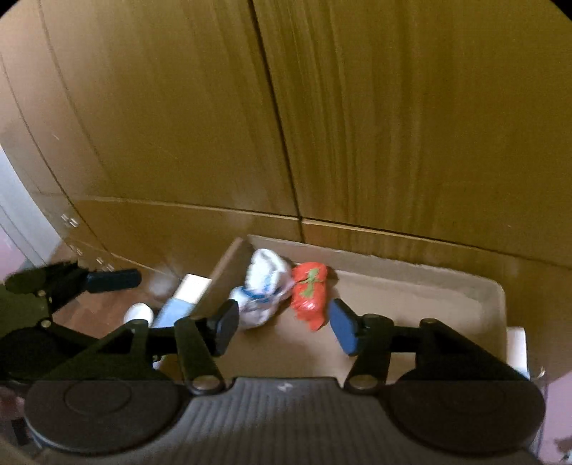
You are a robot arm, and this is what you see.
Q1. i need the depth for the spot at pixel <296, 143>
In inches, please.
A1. 8.6 in

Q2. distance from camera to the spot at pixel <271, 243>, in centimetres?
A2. 30.5 cm

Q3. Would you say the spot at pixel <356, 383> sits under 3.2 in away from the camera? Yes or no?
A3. yes

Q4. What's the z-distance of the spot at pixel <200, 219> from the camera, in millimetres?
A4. 365 mm

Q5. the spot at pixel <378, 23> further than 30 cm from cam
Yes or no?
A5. no

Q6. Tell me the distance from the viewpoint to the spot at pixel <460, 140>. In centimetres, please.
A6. 15.6 cm

